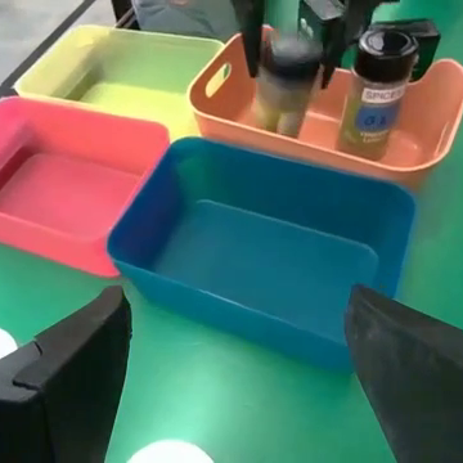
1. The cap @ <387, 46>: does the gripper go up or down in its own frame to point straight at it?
up
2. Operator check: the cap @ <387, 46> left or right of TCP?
right
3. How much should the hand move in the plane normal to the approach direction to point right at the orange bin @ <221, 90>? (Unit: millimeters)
12 right and 49 up
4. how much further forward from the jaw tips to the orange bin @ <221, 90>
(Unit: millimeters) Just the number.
326
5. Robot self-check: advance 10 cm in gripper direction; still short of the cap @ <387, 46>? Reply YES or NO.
YES.
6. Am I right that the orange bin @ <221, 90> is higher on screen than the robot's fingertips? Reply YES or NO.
YES.
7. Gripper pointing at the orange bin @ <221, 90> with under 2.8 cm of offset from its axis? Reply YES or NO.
NO.
